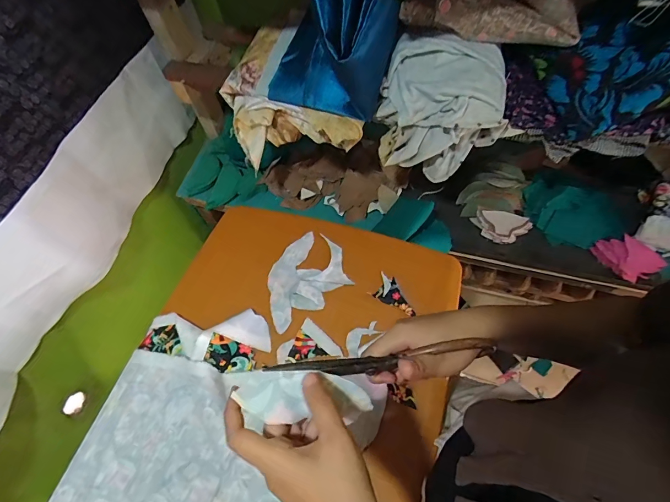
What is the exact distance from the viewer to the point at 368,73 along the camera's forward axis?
21.69 inches

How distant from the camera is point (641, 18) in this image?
15.78 inches

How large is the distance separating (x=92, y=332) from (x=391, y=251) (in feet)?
2.296

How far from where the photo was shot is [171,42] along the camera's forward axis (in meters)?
0.750

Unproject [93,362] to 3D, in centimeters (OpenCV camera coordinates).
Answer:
(-55.6, 25.7, 85.5)

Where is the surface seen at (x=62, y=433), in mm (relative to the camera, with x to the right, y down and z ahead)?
(-595, 399, 810)

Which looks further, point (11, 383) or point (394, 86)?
point (11, 383)

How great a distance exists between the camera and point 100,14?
2.149ft

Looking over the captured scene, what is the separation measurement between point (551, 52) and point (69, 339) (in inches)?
40.20

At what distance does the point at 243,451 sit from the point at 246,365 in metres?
0.327

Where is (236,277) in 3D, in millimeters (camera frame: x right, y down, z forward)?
(-185, 50, 698)

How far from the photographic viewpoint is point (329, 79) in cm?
59.2

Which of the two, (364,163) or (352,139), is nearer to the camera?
(352,139)

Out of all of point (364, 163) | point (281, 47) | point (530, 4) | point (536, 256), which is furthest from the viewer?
point (364, 163)

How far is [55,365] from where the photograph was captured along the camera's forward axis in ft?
2.492

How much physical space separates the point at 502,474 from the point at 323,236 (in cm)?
48.7

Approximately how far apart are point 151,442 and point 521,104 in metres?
0.738

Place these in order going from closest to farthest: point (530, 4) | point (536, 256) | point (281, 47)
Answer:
1. point (530, 4)
2. point (281, 47)
3. point (536, 256)

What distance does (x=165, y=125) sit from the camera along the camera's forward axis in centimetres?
88.4

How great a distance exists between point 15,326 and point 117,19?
58.5 cm

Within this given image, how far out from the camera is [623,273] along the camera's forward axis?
699 millimetres

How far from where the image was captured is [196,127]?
98.7 centimetres

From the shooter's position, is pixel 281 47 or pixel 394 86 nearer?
pixel 394 86
